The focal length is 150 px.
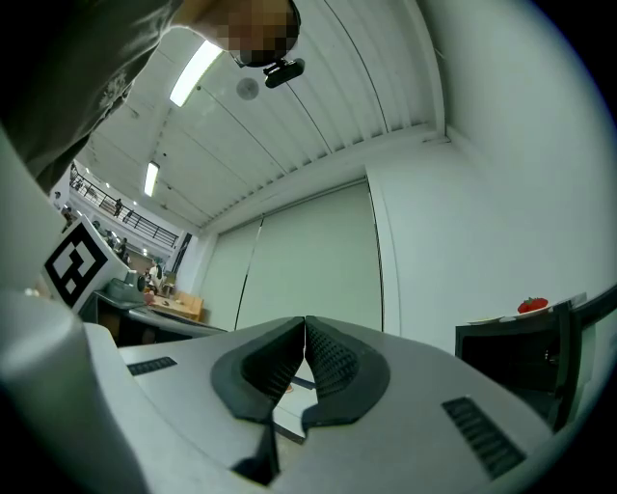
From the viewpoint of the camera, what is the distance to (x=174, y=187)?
7.757 ft

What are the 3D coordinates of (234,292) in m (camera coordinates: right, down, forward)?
(-1.103, 0.716, 2.064)

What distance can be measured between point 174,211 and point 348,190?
14.276ft

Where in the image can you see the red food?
(533, 305)

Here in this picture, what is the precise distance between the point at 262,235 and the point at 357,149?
5.746ft

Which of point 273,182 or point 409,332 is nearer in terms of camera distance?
point 409,332

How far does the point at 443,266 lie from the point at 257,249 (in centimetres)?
214.6

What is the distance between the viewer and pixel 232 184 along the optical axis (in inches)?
90.33

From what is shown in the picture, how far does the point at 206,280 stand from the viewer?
2835mm

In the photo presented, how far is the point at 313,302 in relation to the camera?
132.1 cm

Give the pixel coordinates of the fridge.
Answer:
(521, 355)

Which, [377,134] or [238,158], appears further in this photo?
[238,158]

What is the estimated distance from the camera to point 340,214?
5.129 feet

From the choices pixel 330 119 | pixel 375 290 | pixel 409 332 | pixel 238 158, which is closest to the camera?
pixel 409 332

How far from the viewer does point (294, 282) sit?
5.057ft

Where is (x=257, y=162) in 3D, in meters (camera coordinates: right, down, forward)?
(-0.701, -1.192, 1.883)

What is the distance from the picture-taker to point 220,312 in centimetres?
209.9

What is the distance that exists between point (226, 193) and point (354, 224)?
2394mm

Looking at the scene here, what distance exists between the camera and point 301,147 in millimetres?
1626
